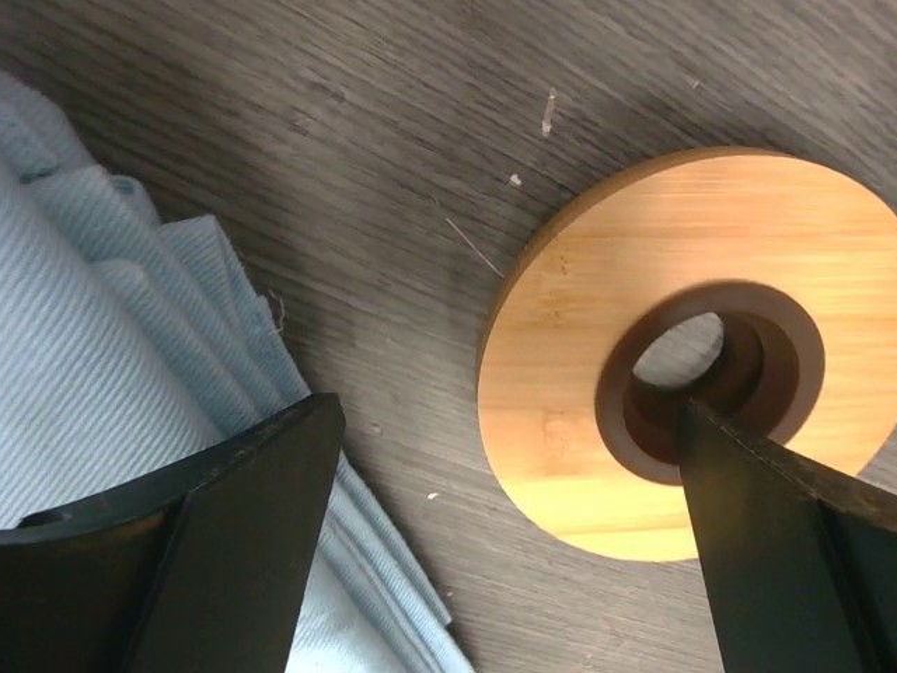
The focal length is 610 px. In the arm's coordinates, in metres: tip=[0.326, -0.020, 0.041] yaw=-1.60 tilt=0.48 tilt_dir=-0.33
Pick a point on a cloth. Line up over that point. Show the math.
Cloth: pixel (46, 352)
Going straight down, the gripper lands at: (503, 410)
Gap right in the picture: about -0.078 m
Gap up in the picture: about 0.036 m
Picture right, in the arm's axes = (cos(yaw), sin(yaw)) = (cos(-1.60), sin(-1.60)) = (-0.029, -1.000)
Picture up, in the arm's axes = (-sin(yaw), cos(yaw)) = (1.000, -0.029)
Move = gap right * picture right + gap up * picture up = -0.078 * (-0.029, -1.000) + 0.036 * (1.000, -0.029) = (0.038, 0.077) m
Target = tip + move = (0.326, -0.020) + (0.038, 0.077) = (0.364, 0.057) m
Length of the move = sqrt(0.038^2 + 0.077^2) = 0.086 m
Lined up before the move (within 0.02 m)? 0.086 >= 0.02, so no
